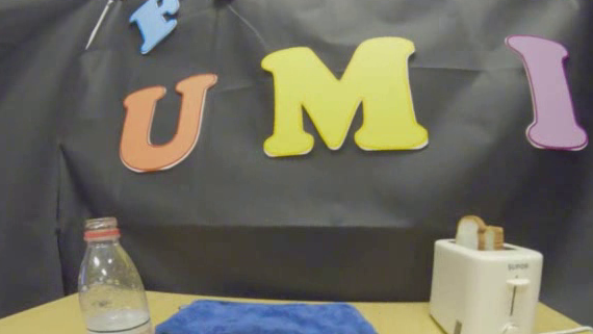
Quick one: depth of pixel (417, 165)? The z-distance from the camera to pixel (417, 165) is 0.659m.
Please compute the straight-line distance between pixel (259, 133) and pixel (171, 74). The segment joining pixel (259, 133) and pixel (171, 74) has a length of 0.406m.
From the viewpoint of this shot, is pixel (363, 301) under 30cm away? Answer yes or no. No.
